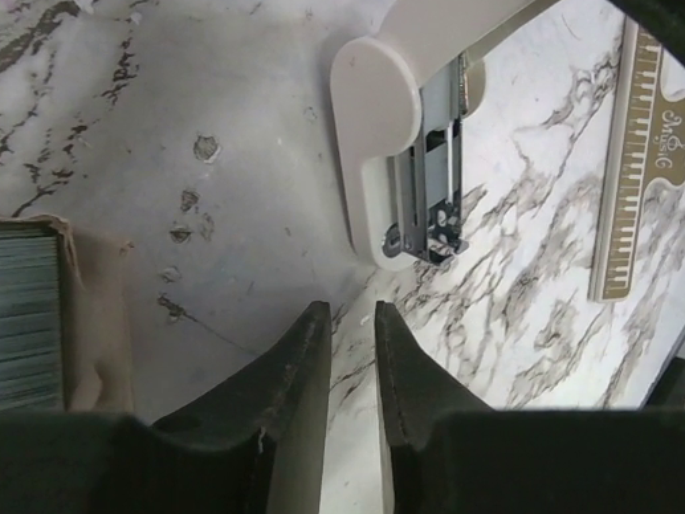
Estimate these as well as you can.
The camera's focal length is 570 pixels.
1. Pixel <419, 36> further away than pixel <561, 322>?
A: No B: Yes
A
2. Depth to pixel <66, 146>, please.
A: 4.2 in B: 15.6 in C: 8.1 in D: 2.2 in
A
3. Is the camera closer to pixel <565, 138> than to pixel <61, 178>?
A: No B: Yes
A
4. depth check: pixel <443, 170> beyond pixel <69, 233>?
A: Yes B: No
A
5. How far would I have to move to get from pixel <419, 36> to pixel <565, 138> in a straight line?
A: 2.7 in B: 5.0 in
B
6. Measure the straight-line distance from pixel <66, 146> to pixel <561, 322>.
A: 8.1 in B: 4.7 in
A
